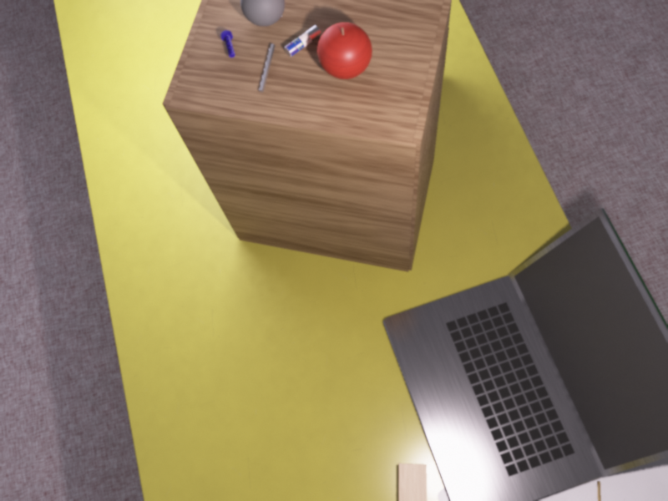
Operator: Range to the laptop at pixel (x=540, y=371)?
Robot: 109.4 centimetres.
Operator: depth from camera for the battery at pixel (x=302, y=41)
Robot: 83.9 centimetres.
Operator: For this image, determine the depth of the bolt at pixel (x=227, y=38).
Robot: 85.4 centimetres.
Operator: In three-dimensional space, how far apart are the bolt at pixel (x=227, y=38) and pixel (x=516, y=306)?
Robot: 64.8 centimetres.
Operator: Checking: how far is pixel (x=472, y=427) from my camera right now?
Robot: 107.0 centimetres.
Operator: Please compare pixel (x=571, y=183) and pixel (x=585, y=220) and say which is nearer to the camera.
Robot: Pixel (x=585, y=220).
Operator: depth of pixel (x=516, y=306)
Robot: 113.7 centimetres.
Operator: I need to know which is nearer the camera, pixel (x=345, y=263) or pixel (x=619, y=315).
Robot: Pixel (x=619, y=315).
